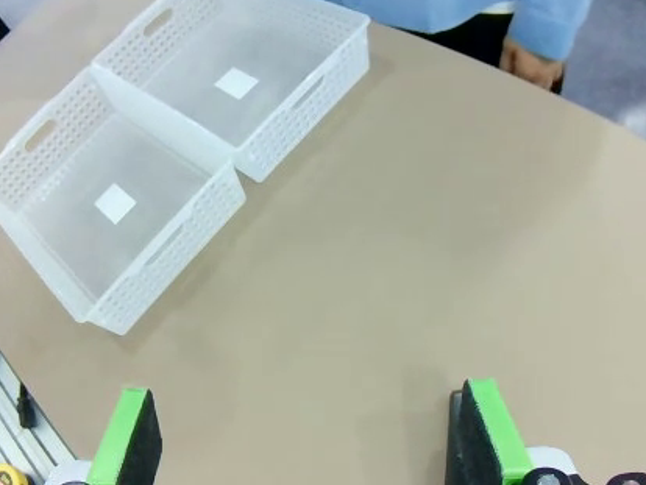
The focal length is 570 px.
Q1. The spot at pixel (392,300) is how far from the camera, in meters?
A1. 0.501

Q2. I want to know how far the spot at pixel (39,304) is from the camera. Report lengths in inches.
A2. 23.1

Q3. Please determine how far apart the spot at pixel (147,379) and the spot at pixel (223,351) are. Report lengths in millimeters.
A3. 82

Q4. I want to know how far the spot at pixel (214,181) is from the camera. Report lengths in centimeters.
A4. 51.9

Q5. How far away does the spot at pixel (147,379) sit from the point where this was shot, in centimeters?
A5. 51.6

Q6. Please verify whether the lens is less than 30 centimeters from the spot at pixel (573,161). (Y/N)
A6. N

